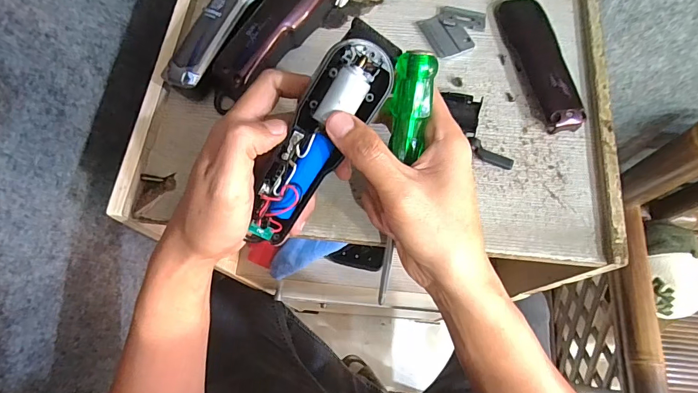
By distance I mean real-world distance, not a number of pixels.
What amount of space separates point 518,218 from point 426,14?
0.213 m

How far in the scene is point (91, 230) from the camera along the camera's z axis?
0.441 meters

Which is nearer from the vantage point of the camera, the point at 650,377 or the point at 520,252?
the point at 520,252

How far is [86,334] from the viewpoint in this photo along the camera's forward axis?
0.447 meters

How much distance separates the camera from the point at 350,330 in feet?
3.806

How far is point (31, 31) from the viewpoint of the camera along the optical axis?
1.155 feet

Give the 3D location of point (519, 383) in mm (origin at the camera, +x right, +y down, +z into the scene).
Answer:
(119, 131, 276)

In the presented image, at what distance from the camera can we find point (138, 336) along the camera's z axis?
0.282 meters

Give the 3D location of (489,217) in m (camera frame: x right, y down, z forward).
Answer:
(0.112, 0.017, 0.316)

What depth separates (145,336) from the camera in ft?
0.925

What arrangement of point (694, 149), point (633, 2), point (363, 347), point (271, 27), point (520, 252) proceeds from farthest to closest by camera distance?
1. point (363, 347)
2. point (694, 149)
3. point (633, 2)
4. point (271, 27)
5. point (520, 252)

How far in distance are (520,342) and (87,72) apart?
0.473 metres

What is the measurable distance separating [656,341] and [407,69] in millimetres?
752

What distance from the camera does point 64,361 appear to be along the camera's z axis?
417mm

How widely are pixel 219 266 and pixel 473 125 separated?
380 millimetres

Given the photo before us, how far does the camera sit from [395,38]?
37.6 cm

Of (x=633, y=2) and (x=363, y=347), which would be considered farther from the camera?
(x=363, y=347)

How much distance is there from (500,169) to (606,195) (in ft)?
0.271

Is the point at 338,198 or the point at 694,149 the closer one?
the point at 338,198

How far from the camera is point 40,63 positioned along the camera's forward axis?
0.364 meters

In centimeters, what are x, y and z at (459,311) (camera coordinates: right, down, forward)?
(7.4, 7.7, 26.7)

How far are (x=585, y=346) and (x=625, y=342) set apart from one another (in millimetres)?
154

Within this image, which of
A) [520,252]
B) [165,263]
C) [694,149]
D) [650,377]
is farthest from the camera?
[650,377]
